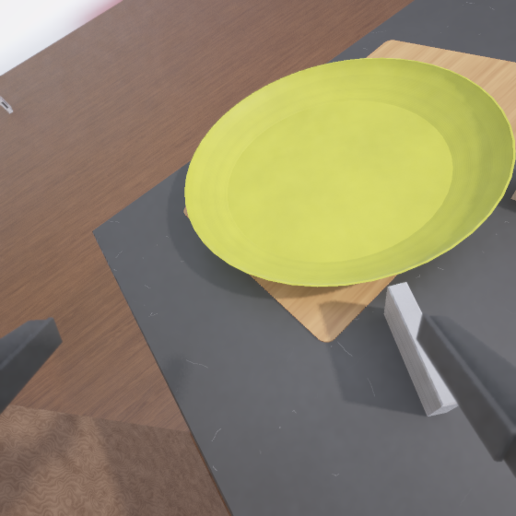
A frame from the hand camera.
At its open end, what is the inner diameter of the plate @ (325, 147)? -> 27.6cm.
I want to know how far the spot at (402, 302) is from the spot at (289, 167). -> 19.0cm.
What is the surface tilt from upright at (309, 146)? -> 90 degrees.
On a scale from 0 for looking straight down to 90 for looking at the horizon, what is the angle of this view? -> 36 degrees.
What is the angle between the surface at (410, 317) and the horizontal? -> 0 degrees.
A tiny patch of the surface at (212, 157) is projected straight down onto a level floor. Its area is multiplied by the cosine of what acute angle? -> 37 degrees.
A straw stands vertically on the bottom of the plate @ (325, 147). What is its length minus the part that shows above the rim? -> 2.6cm.
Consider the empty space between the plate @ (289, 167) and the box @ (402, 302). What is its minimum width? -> 1.2cm.
